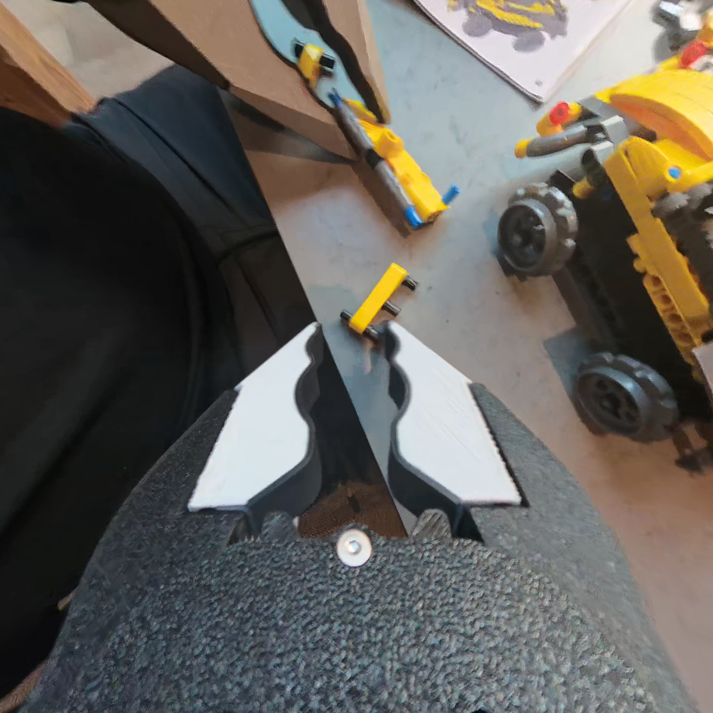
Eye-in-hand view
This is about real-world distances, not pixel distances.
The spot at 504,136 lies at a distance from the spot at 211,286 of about 0.21 m.
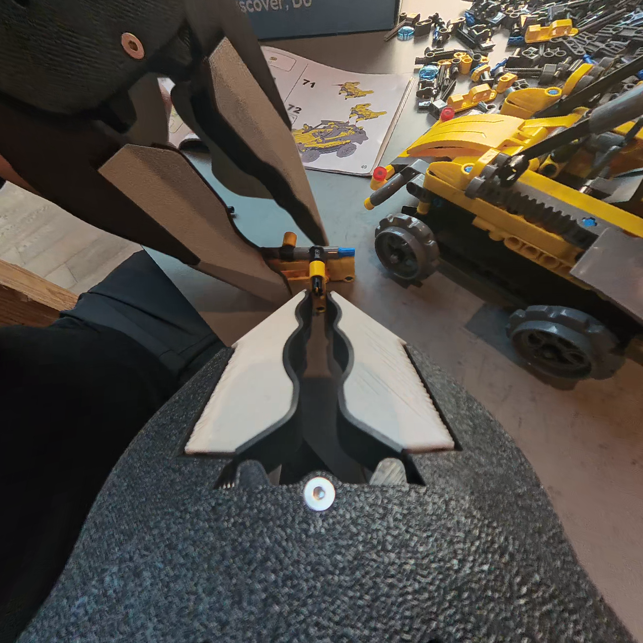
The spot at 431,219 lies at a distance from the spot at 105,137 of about 0.14 m.
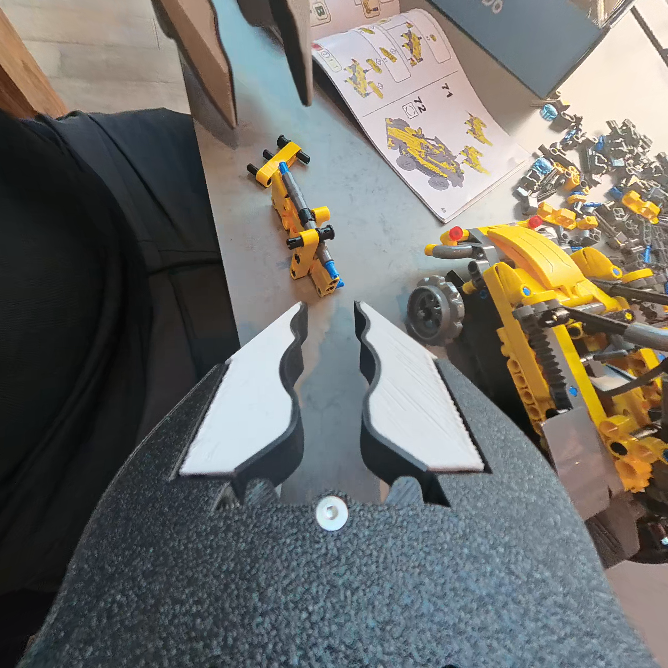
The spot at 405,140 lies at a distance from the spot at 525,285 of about 0.16 m.
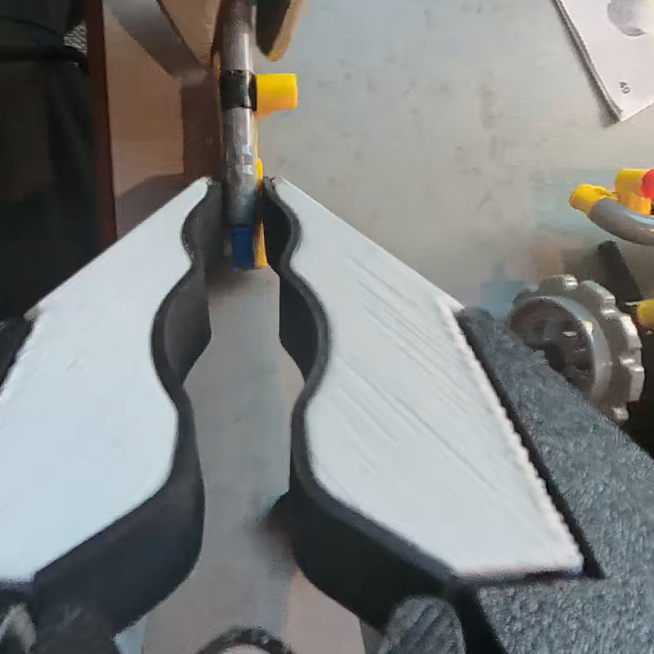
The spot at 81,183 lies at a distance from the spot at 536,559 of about 0.23 m.
